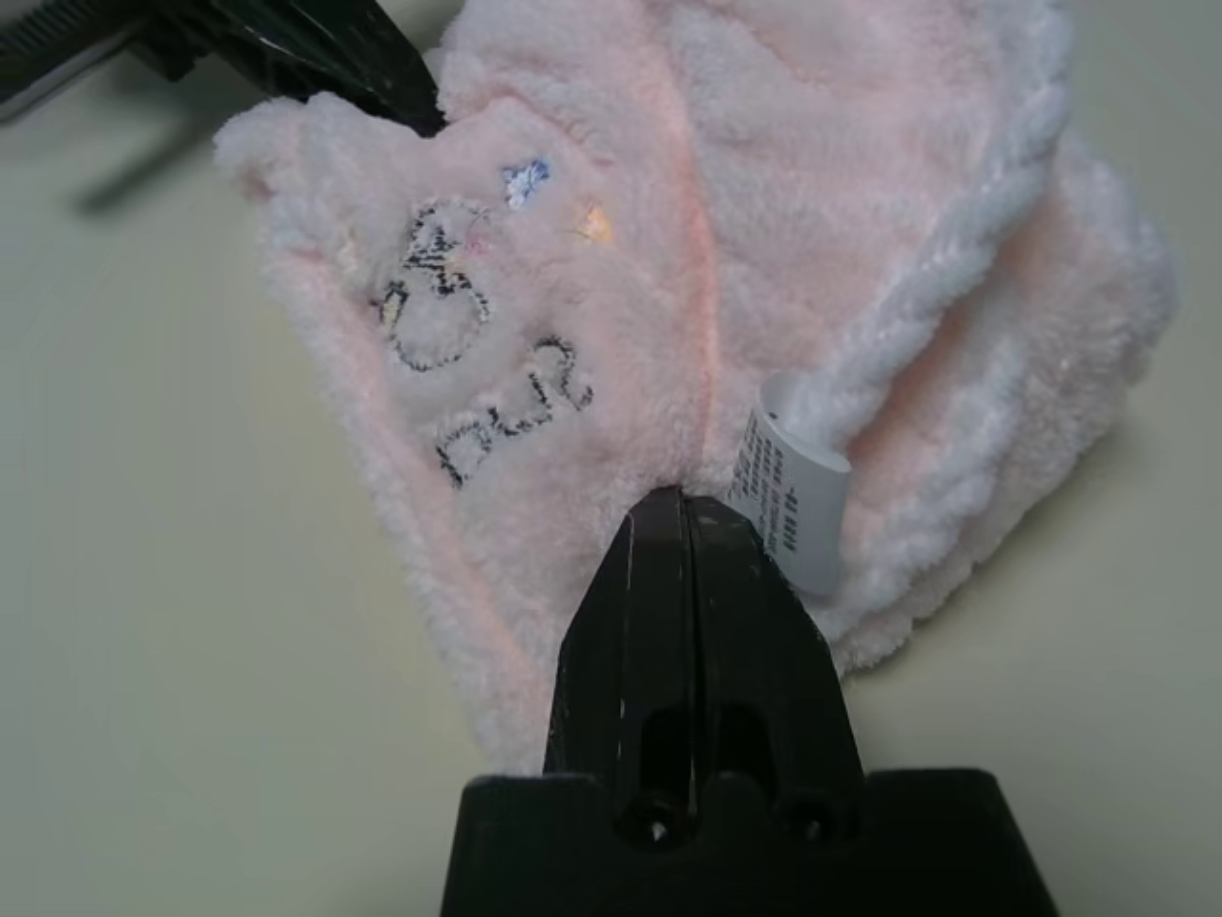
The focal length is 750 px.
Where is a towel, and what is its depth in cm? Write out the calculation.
Position in the image: (676, 201)
Endpoints: (359, 463), (1091, 155)
Apparent span = √((1091 - 359)² + (463 - 155)²) = 794 px
Physical span ≈ 12.3 cm
Depth = focal length × physical span / apparent span = 750 × 12.3 / 794 = 11.6 cm
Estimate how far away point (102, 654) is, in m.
0.118
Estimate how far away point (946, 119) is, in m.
0.103
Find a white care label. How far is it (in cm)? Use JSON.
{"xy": [791, 482], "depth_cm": 9.8}
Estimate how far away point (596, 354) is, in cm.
11.9
